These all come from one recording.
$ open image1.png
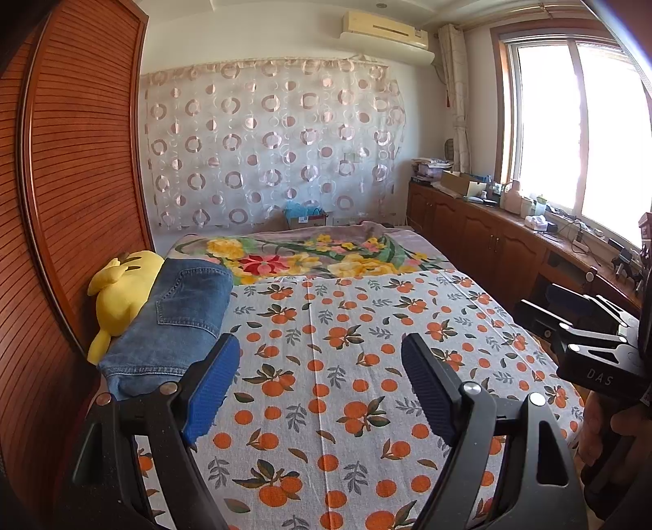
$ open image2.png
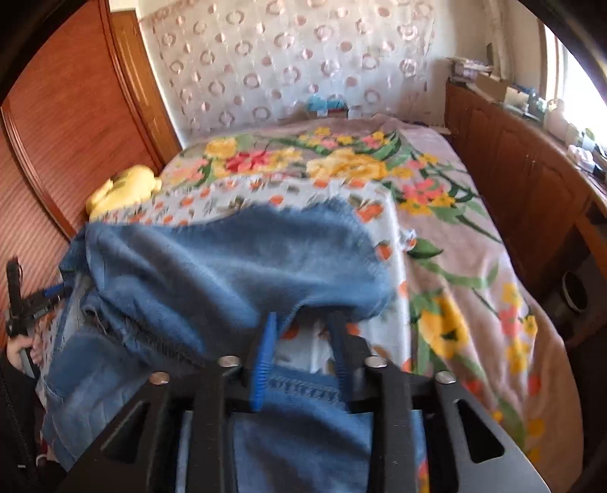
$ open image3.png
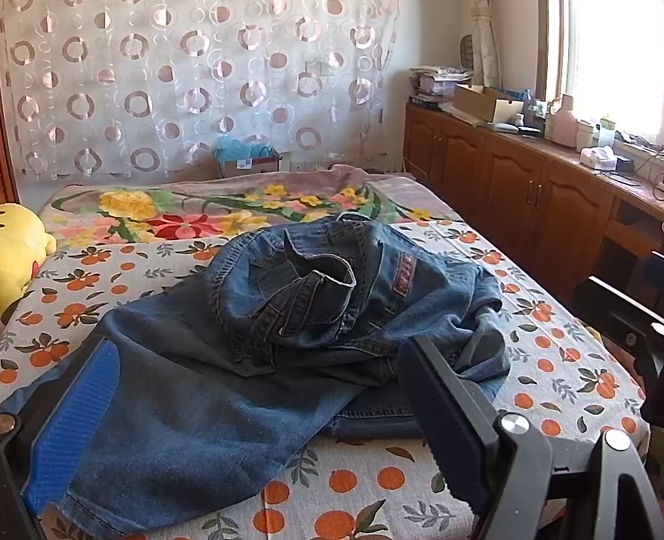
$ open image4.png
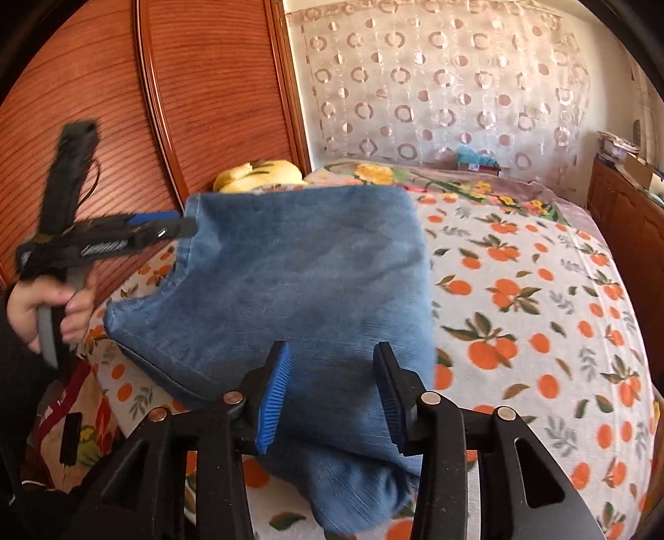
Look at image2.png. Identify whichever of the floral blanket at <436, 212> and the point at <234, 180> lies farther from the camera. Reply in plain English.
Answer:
Of the pair the floral blanket at <436, 212> and the point at <234, 180>, the one farther out is the floral blanket at <436, 212>.
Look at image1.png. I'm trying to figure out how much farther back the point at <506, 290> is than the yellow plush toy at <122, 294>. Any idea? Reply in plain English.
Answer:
The depth of the point at <506, 290> exceeds that of the yellow plush toy at <122, 294> by 71.2 cm.
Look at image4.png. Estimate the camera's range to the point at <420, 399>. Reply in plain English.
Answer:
Measured from the camera, the point at <420, 399> is 7.6 cm away.
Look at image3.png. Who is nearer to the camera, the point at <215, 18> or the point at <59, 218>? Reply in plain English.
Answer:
In the depth comparison of the point at <215, 18> and the point at <59, 218>, the closer one is the point at <59, 218>.
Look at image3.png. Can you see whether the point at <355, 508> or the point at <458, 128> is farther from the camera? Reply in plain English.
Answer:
When the point at <355, 508> and the point at <458, 128> are compared by camera distance, the farther is the point at <458, 128>.
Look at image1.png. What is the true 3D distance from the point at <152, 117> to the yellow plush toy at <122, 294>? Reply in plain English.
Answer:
Measured point to point, the point at <152, 117> and the yellow plush toy at <122, 294> are 180.2 cm apart.
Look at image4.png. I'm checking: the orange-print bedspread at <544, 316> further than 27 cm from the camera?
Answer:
no
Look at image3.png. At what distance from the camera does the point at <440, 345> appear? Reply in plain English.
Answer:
The camera sees the point at <440, 345> at a depth of 33.1 cm.
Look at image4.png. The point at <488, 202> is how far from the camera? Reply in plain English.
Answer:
The point at <488, 202> sits 93.0 cm from the camera.
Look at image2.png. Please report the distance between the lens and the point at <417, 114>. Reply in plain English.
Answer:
The distance from the camera to the point at <417, 114> is 147.8 cm.
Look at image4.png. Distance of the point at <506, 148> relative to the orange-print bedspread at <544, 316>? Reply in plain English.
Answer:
The straight-line distance between the orange-print bedspread at <544, 316> and the point at <506, 148> is 192.8 cm.
